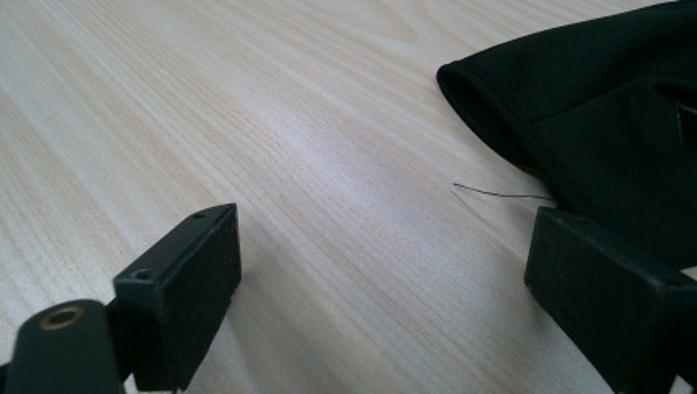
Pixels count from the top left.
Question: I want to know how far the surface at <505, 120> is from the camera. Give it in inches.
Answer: 4.5 in

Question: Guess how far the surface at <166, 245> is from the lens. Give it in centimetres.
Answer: 6.4 cm

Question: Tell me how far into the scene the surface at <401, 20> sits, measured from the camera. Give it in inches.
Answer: 6.2 in

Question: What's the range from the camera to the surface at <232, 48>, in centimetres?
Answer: 14.9 cm

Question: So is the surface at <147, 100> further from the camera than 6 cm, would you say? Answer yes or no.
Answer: yes

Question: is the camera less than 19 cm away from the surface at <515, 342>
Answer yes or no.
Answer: yes

